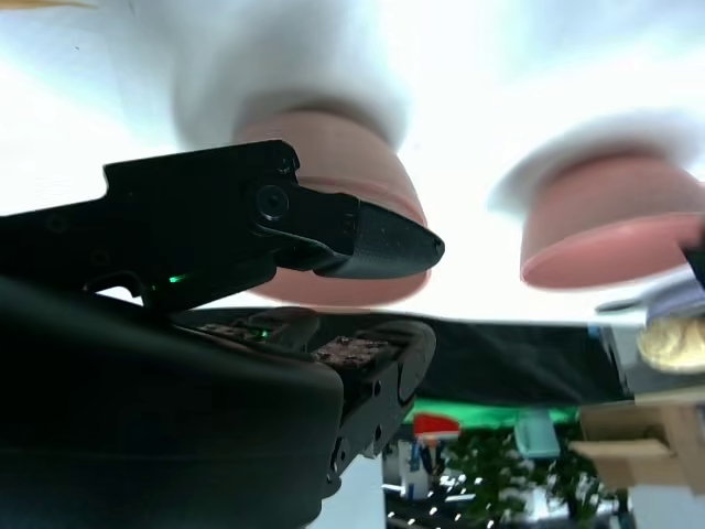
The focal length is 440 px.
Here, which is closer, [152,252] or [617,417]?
[152,252]

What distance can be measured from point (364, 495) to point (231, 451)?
1.955 metres

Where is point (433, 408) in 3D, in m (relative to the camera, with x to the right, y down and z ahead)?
(0.151, 0.272, 0.840)

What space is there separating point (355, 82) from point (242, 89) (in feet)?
0.174

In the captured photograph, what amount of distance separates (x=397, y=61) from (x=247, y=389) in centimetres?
17.0

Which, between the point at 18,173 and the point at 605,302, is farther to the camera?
the point at 605,302

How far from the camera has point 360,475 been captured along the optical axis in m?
1.823

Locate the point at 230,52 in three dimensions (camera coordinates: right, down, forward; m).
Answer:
(-0.053, -0.092, 0.184)

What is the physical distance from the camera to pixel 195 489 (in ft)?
0.216

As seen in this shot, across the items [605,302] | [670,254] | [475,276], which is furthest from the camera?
[605,302]

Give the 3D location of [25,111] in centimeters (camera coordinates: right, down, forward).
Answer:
(-16.0, -7.5, 20.8)

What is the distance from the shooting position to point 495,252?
1.341 feet

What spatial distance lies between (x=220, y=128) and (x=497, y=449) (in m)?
3.632

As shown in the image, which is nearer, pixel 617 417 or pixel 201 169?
pixel 201 169

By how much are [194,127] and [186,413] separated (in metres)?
0.197

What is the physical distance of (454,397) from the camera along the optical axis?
33.10 inches

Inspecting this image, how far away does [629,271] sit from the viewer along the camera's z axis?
12.52 inches

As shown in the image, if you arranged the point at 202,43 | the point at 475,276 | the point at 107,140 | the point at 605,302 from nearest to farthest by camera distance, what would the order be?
the point at 202,43, the point at 107,140, the point at 475,276, the point at 605,302

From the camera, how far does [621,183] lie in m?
0.248

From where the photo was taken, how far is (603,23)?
7.09 inches

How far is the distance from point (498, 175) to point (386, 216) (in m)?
0.201

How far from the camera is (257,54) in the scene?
0.609 feet

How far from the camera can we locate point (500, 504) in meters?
3.328
